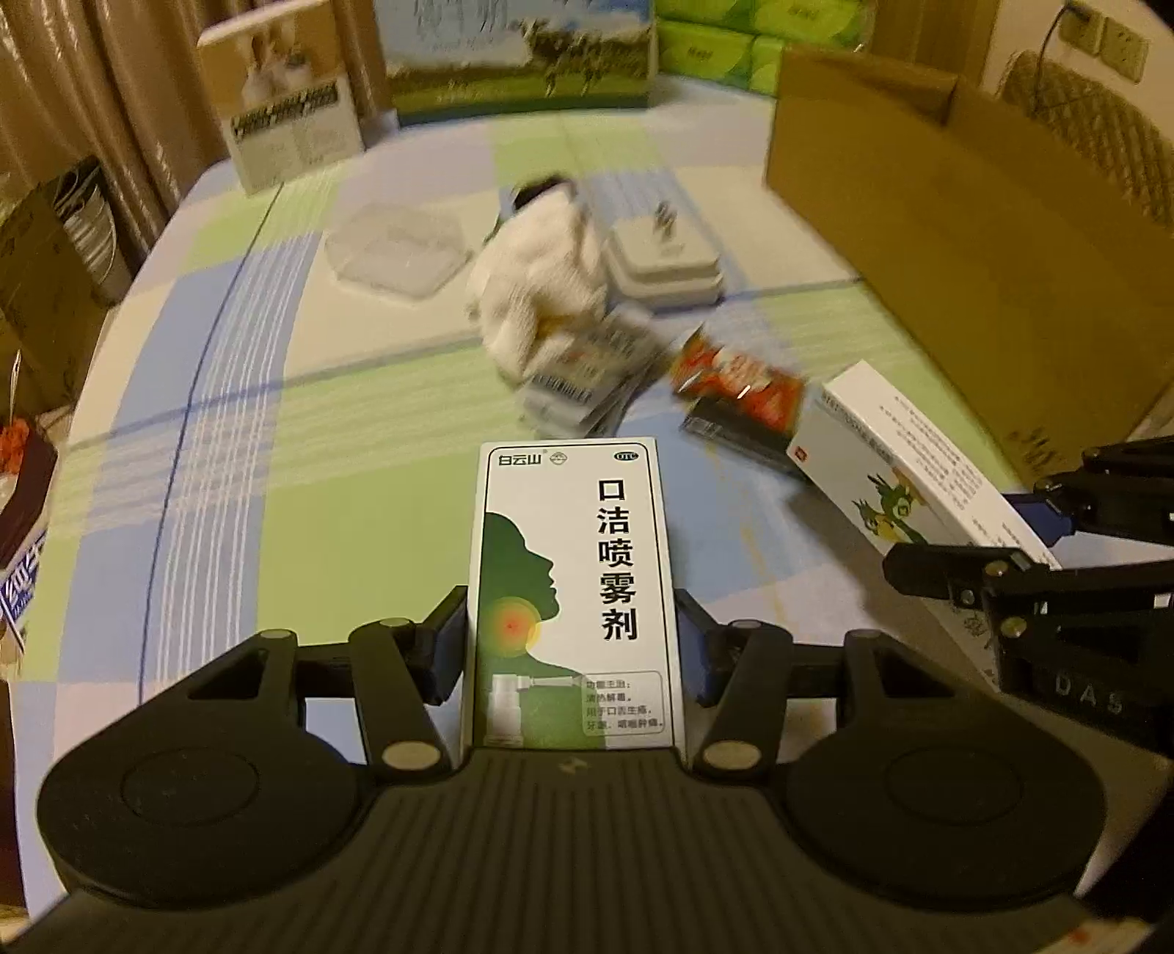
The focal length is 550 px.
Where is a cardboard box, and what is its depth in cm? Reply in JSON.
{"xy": [1017, 266], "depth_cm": 19.0}
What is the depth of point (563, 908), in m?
0.038
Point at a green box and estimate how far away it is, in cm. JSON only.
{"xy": [695, 51], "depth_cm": 53.3}
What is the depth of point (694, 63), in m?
0.548
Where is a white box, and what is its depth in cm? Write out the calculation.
Pixel: (572, 660)
Endpoints: (468, 592), (672, 598)
Size in the image = √((672 − 468)² + (598 − 592)²) = 204 px
True size ≈ 5.1 cm
Depth = focal length × true size / size in the image = 550 × 5.1 / 204 = 13.8 cm
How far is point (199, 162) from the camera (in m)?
1.072
